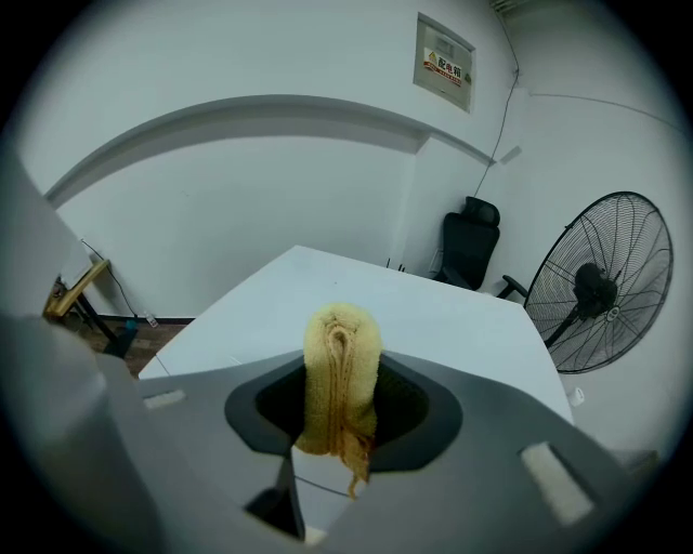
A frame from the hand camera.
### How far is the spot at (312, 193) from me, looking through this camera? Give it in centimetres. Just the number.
88.8

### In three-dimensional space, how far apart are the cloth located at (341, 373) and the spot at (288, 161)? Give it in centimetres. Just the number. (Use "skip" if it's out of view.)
99.3

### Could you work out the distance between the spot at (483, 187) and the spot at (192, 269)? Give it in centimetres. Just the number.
222.3

